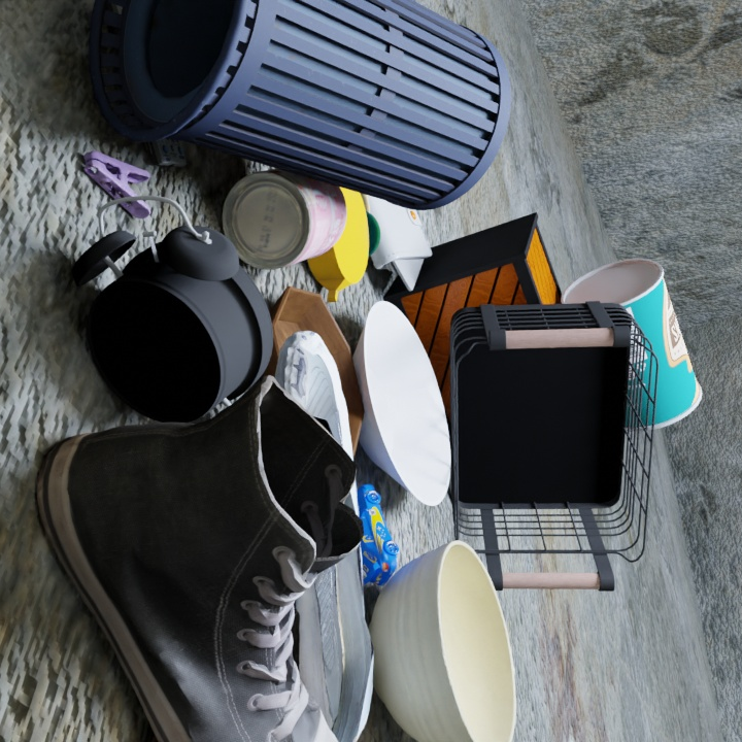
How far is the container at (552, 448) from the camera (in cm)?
83.6
